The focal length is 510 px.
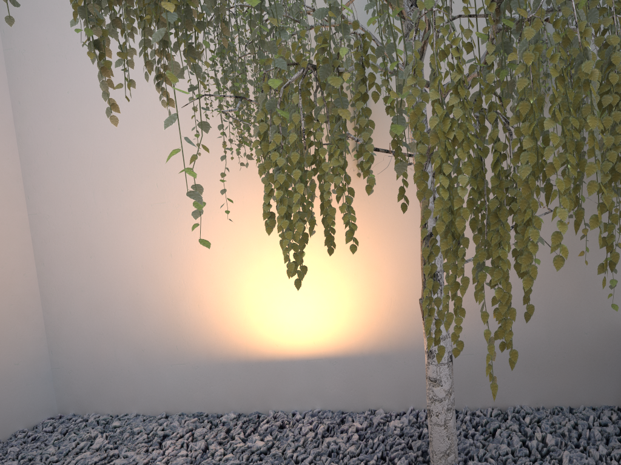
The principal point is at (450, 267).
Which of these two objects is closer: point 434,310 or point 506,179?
point 434,310

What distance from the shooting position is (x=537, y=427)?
7.41ft

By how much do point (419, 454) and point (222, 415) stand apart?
1.31 m

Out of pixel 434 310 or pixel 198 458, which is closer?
pixel 434 310

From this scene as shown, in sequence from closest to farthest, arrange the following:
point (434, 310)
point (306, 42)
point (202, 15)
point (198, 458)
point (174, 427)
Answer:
point (434, 310) → point (202, 15) → point (198, 458) → point (306, 42) → point (174, 427)

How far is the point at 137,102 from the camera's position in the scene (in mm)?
2638

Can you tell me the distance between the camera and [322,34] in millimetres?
1104

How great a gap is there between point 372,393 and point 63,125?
2201mm

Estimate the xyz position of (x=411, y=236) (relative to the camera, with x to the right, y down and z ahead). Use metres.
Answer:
(-0.21, -0.15, 2.50)

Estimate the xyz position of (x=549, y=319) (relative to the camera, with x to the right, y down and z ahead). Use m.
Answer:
(0.46, 0.25, 2.45)

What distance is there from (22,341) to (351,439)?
77.6 inches

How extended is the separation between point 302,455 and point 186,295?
3.84 ft

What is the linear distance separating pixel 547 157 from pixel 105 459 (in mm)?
2527

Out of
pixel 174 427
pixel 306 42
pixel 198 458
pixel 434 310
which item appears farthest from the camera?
pixel 174 427

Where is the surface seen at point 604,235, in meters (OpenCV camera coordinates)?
(0.70, -0.15, 2.36)

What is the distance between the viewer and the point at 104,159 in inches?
106

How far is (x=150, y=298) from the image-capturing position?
2761mm

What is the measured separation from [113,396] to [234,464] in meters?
1.24

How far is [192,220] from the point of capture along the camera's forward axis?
105 inches

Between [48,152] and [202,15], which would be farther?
[48,152]

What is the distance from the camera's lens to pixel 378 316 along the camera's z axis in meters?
2.58

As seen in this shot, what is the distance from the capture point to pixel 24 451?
2439 millimetres

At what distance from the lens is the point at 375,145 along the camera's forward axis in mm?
2476
